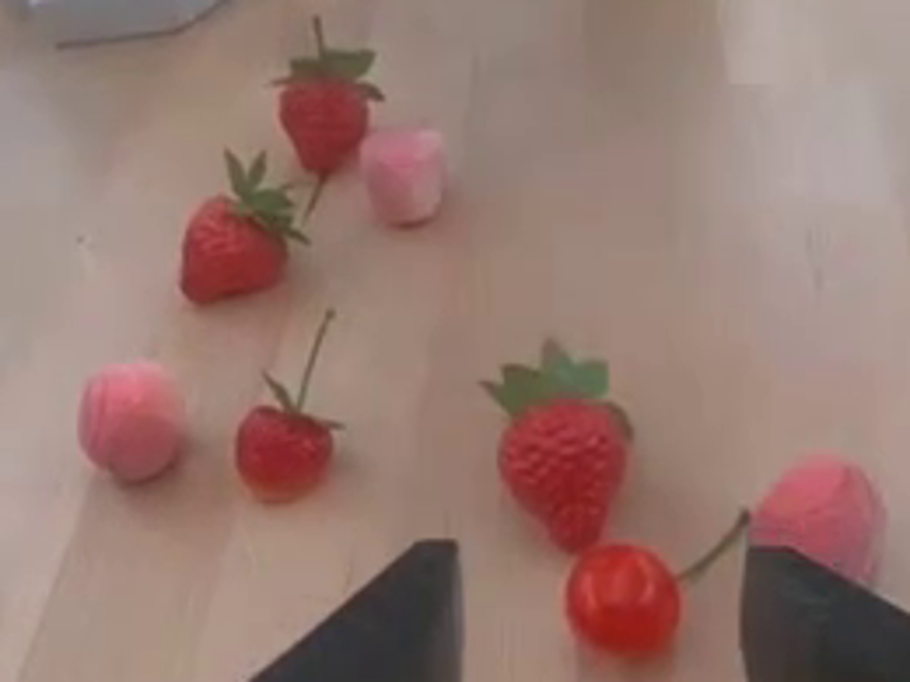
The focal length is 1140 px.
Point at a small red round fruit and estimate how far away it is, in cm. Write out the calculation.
Position in the image: (624, 596)
Edge pixels: (568, 599), (680, 599)
Apparent span = 680 − 568 = 112 px
Physical span ≈ 2.4 cm
Depth = focal length × physical span ÷ apparent span = 1140 × 2.4 ÷ 112 = 24.4 cm
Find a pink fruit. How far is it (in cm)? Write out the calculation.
Position in the image: (820, 512)
Edge pixels: (769, 491), (884, 532)
Apparent span = √((884 − 769)² + (532 − 491)²) = 122 px
Physical span ≈ 2.6 cm
Depth = focal length × physical span ÷ apparent span = 1140 × 2.6 ÷ 122 = 24.3 cm
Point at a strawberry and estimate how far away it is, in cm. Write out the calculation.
Position in the image: (561, 452)
Edge pixels: (503, 470), (626, 420)
Apparent span = √((626 − 503)² + (470 − 420)²) = 133 px
Physical span ≈ 3.3 cm
Depth = focal length × physical span ÷ apparent span = 1140 × 3.3 ÷ 133 = 28.3 cm
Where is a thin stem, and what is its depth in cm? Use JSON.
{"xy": [712, 550], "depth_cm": 27.4}
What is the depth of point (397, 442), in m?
0.32
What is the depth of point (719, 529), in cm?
27.7
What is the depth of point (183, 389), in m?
0.35
